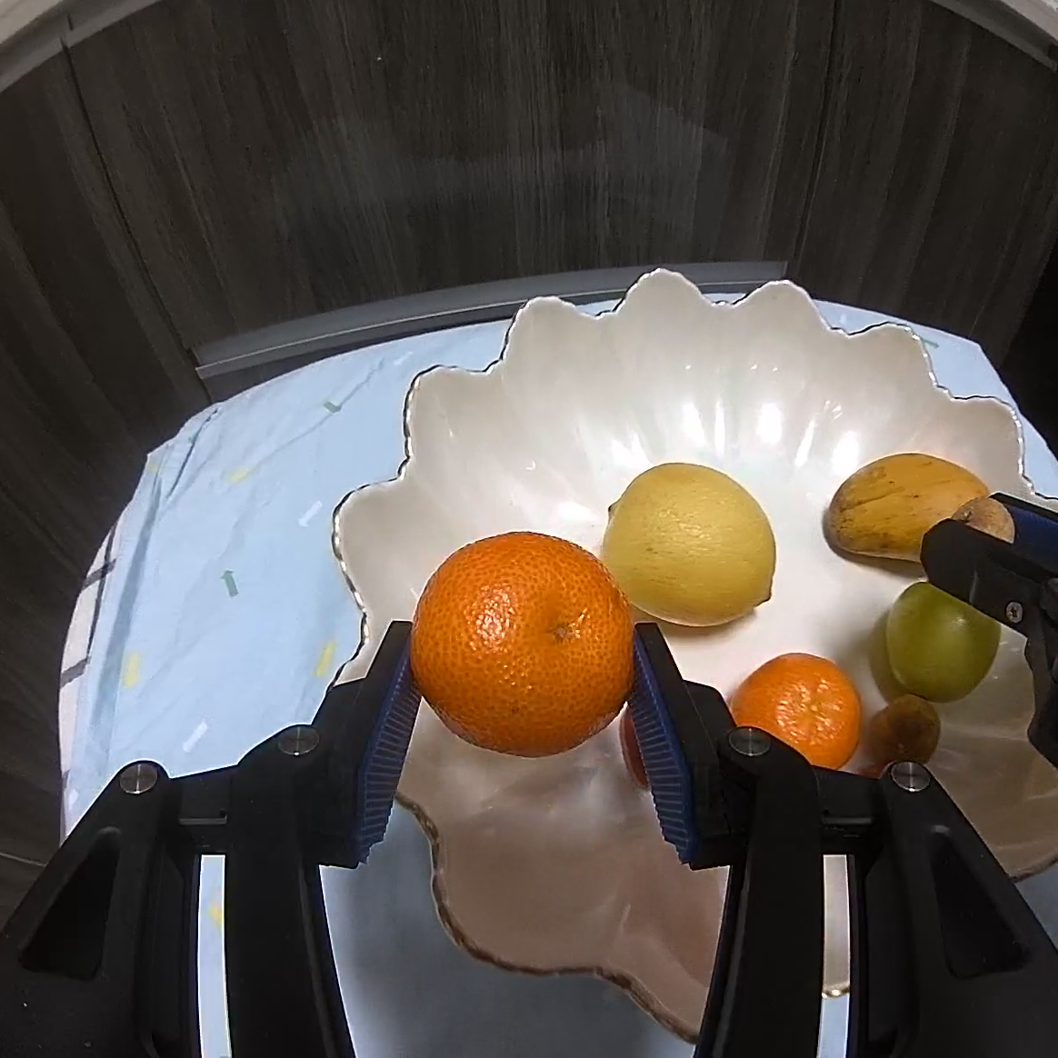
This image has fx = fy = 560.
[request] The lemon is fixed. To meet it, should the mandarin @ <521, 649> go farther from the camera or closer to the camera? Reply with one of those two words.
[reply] Farther
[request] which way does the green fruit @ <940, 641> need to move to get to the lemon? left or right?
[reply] Left
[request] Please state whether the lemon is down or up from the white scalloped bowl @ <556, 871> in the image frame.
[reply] Up
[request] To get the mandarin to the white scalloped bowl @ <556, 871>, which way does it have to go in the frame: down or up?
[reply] Down
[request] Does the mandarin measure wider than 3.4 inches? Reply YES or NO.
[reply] NO
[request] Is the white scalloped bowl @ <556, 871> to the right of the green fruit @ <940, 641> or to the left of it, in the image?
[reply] Left
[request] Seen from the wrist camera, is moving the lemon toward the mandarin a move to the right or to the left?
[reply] Left
